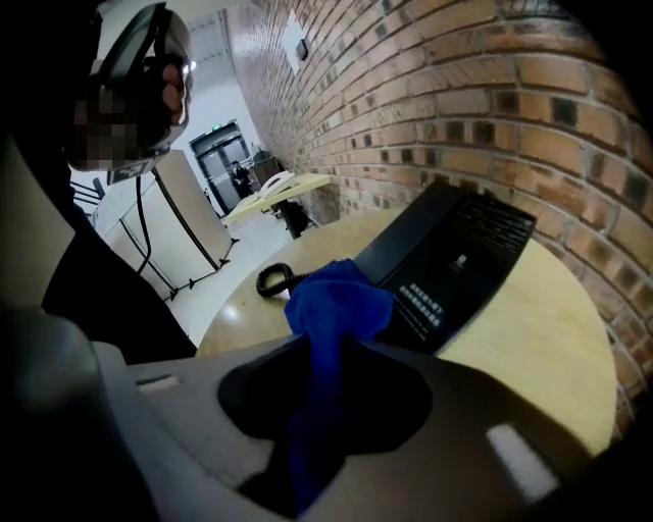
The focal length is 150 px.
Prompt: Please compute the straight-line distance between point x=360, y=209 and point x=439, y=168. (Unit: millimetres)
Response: Looks like 486 mm.

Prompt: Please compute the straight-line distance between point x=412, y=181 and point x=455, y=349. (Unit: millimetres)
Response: Looks like 451 mm.

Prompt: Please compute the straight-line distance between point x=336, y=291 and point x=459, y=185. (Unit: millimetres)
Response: Looks like 391 mm.

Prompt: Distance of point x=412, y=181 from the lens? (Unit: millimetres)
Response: Roughly 399 mm.

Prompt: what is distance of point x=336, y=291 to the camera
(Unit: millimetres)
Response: The camera is 115 mm from point x=336, y=291.

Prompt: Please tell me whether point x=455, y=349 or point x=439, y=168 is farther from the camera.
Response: Point x=439, y=168 sits farther back.

